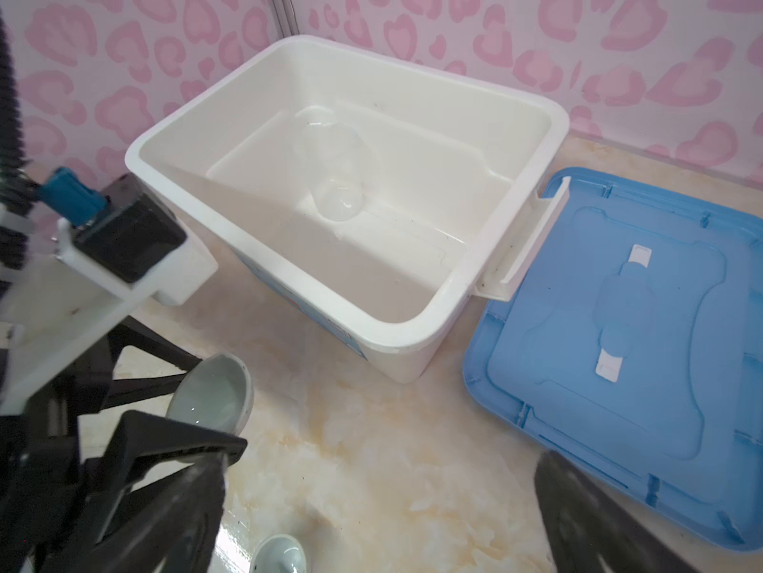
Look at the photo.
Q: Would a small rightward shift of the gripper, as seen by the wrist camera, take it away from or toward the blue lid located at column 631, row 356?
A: toward
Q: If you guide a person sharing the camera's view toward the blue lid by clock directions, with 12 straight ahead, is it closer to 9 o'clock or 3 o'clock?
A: 3 o'clock
